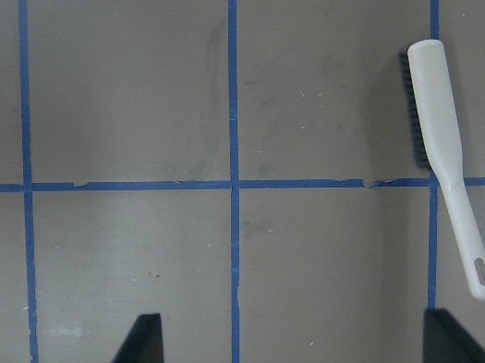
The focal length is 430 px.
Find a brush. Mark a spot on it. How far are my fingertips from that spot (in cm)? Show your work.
Where the fingertips would meet: at (289, 321), depth: about 16.0 cm
Brush: at (425, 72), depth: about 45.9 cm
Forward = object depth - fingertip depth = 45.9 - 16.0 = 29.9 cm
Right of the fingertips: about 16.8 cm
Down from the fingertips: about -15.9 cm
Distance = sqrt(forward^2 + right^2 + down^2) = sqrt(29.9^2 + 16.8^2 + (-15.9)^2) = 37.8 cm
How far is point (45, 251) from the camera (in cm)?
50.9
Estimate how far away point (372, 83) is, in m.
0.501
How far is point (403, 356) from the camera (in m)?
0.523
